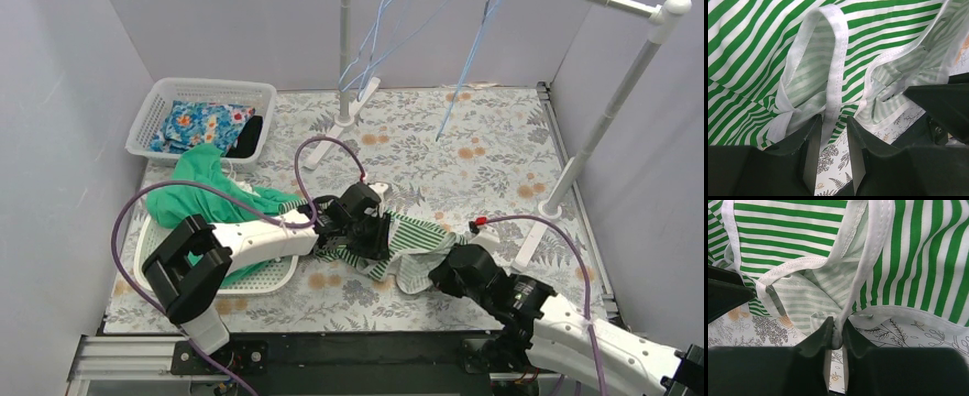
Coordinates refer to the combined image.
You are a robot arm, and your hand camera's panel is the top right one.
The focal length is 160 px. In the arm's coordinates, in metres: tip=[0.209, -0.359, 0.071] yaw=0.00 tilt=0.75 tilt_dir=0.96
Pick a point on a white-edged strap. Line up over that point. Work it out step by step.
White-edged strap: at (832, 73)
Going straight down, the gripper lands at: (833, 118)
Offset right in the picture ≈ -0.011 m
Offset up in the picture ≈ 0.044 m
Picture right, in the arm's axes = (cos(yaw), sin(yaw)) = (cos(0.00), sin(0.00)) = (1.000, 0.000)
Picture up, in the arm's axes = (-sin(yaw), cos(yaw)) = (0.000, 1.000)
Move = offset right × picture right + offset up × picture up = -0.011 × (1.000, 0.000) + 0.044 × (0.000, 1.000) = (-0.011, 0.044) m
Target = tip + move = (0.209, -0.359) + (-0.011, 0.044) = (0.198, -0.315) m
Distance to move = √((-0.011)² + 0.044²) = 0.045 m
Already lined up (within 0.02 m)? 0.045 ≥ 0.02, so no
